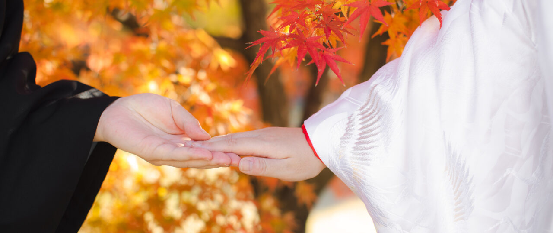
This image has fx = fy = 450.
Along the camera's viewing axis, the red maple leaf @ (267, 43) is 52.3 cm out.
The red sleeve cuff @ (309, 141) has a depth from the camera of 53.8 cm.
